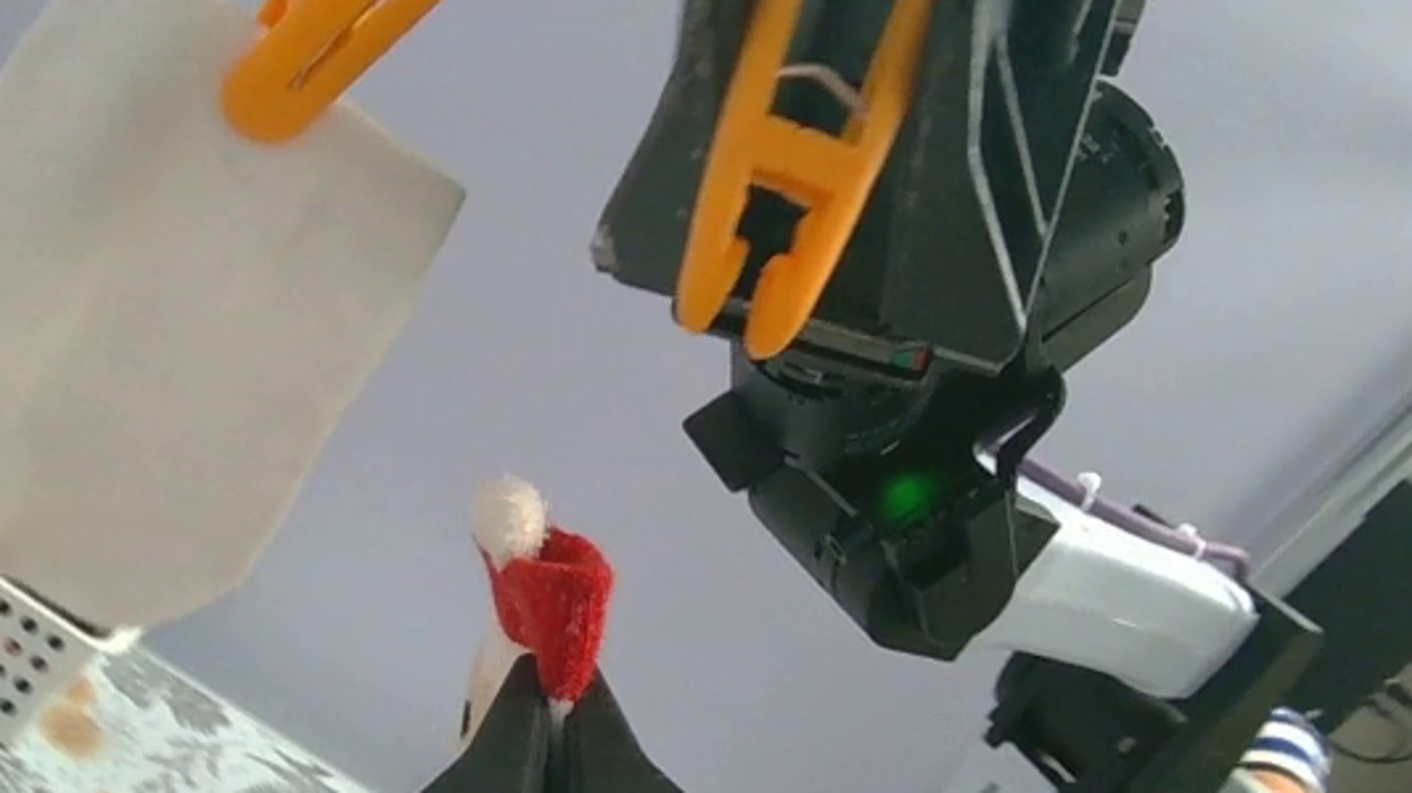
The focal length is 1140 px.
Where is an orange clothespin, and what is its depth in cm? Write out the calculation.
Location: (818, 165)
Endpoints: (726, 102), (886, 151)
Apparent size = sqrt((886 - 726)^2 + (151 - 102)^2) = 167 px
Actual size ≈ 2.3 cm
Distance from the camera = focal length * actual size / apparent size = 1140 * 2.3 / 167 = 15.7 cm
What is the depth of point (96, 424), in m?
0.210
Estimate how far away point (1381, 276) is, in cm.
83.7
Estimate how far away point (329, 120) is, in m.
0.204
